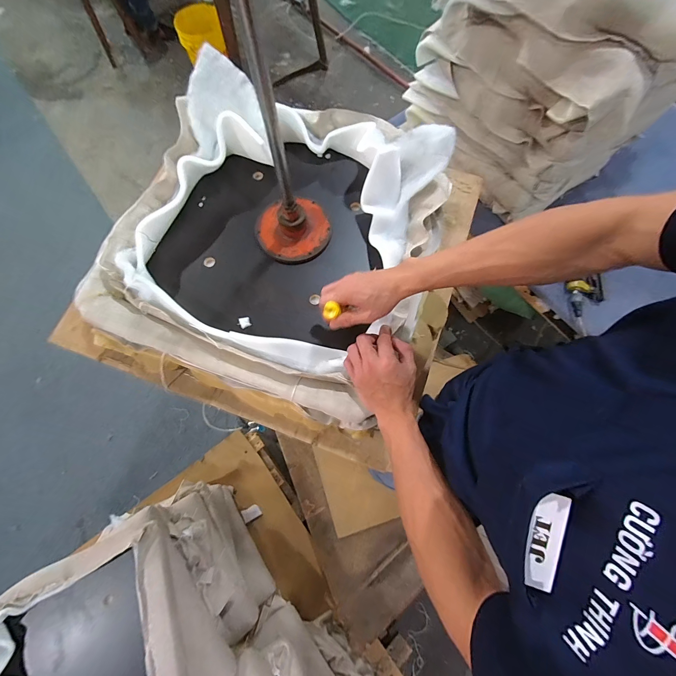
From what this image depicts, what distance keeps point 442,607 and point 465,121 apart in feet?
3.60

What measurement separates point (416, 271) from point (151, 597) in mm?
901

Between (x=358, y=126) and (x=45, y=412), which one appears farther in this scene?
(x=45, y=412)

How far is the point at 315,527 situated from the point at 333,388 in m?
0.89

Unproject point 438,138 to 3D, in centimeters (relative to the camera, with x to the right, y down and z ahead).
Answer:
(16.8, -33.4, 51.4)

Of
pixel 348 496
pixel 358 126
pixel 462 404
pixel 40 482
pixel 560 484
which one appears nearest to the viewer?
pixel 560 484

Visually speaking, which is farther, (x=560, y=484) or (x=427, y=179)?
(x=427, y=179)

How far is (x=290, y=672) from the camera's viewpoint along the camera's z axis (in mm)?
760

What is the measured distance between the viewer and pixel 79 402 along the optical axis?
1525mm

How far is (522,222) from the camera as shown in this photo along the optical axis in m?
0.35

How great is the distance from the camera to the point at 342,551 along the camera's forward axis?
44.33 inches

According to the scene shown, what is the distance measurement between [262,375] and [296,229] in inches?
11.31

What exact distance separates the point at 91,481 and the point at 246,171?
162.5 cm

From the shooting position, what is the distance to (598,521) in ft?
0.56

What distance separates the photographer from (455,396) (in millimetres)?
455

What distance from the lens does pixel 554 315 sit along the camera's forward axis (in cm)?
98.1

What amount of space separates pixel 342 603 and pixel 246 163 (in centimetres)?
138.1

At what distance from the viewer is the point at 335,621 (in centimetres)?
114.9

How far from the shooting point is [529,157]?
0.82m

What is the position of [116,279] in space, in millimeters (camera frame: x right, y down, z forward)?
(-384, -101, 533)

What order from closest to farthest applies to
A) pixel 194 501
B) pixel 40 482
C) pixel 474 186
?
pixel 474 186 < pixel 194 501 < pixel 40 482

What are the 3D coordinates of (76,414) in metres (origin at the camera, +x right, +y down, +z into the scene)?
(-1.289, 0.375, 1.517)

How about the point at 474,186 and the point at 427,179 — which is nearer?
the point at 427,179
